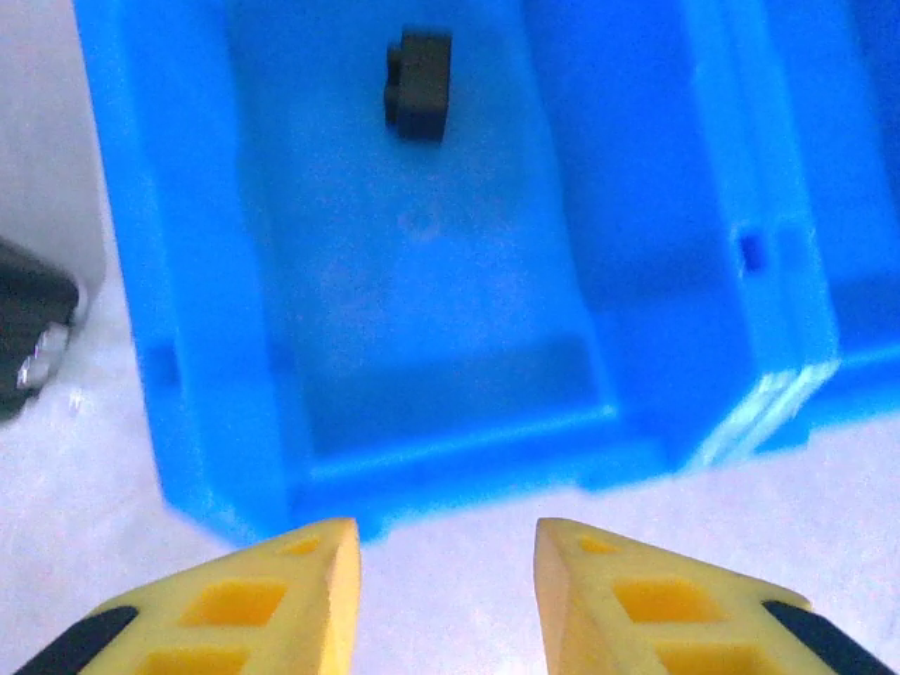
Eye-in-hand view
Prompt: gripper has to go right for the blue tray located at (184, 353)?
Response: no

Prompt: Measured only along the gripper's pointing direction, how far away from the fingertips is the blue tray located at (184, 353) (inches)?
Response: around 1.7 inches

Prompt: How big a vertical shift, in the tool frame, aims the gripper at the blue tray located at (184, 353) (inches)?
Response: up: 0.6 inches

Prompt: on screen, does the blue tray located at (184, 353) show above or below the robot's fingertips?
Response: above

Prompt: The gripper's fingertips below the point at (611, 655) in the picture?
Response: no

